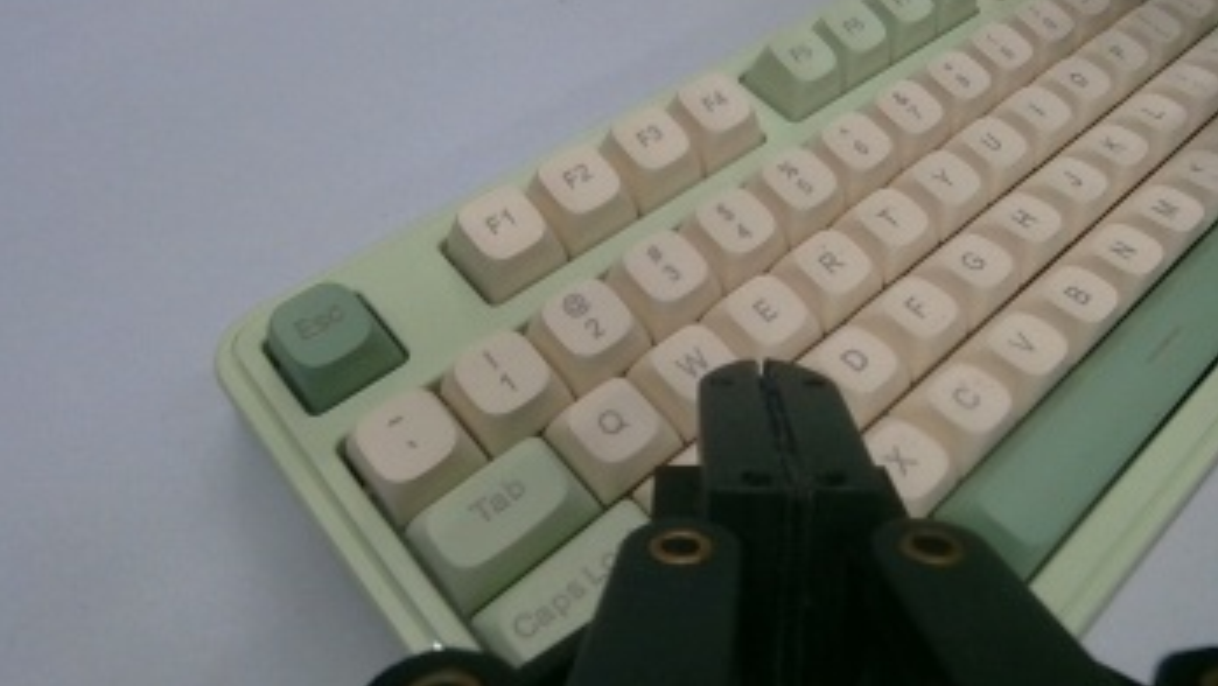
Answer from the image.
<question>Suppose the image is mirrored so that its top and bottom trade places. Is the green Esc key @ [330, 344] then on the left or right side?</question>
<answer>left</answer>
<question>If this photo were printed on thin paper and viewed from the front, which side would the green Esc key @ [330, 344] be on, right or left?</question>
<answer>left</answer>
